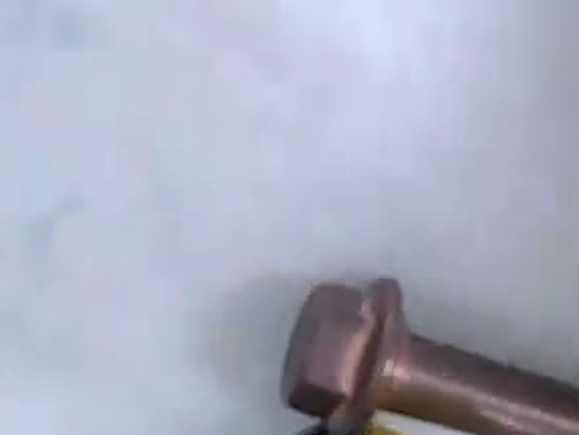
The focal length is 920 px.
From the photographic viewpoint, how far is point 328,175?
119mm

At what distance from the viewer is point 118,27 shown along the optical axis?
0.118 metres

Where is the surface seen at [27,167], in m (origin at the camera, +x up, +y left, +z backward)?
(0.006, 0.033, -0.122)

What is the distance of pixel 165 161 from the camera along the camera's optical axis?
12.1 centimetres

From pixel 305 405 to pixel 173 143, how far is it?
0.037 meters

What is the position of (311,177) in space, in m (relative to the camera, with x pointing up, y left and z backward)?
(0.005, -0.003, -0.119)

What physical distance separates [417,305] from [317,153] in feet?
0.079

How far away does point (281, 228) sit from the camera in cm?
12.1

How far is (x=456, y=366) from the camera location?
112 millimetres

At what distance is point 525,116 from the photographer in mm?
115

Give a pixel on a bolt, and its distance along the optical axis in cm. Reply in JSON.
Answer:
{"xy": [543, 409], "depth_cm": 11.4}

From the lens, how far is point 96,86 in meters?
0.120

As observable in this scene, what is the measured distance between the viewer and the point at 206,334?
125mm

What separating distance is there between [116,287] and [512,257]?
0.052m

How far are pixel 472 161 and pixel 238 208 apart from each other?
0.031 metres
